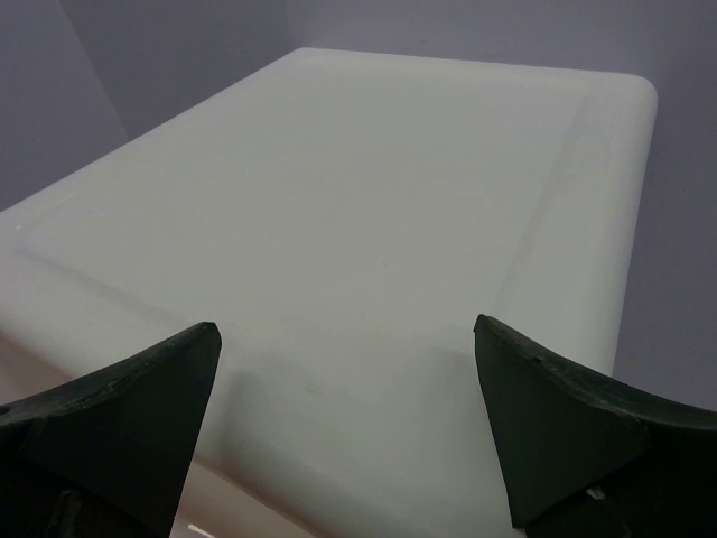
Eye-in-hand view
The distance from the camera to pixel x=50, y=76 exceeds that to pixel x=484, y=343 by 439 mm.
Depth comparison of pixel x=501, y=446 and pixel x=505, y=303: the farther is pixel x=505, y=303.
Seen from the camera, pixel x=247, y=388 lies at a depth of 149 mm.
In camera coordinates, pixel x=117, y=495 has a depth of 87 mm.
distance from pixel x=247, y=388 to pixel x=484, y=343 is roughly 80 mm
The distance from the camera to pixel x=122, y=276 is 202 mm.
